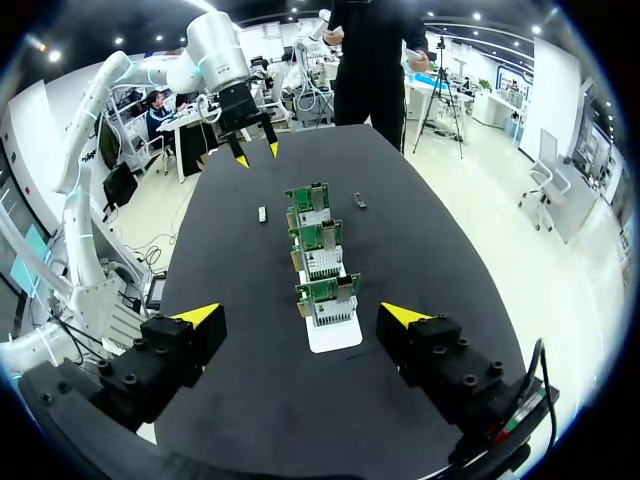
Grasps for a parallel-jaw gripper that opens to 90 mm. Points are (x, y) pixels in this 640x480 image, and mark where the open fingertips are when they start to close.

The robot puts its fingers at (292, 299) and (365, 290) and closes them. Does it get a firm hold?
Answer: Yes

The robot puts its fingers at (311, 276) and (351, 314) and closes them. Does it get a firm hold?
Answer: Yes

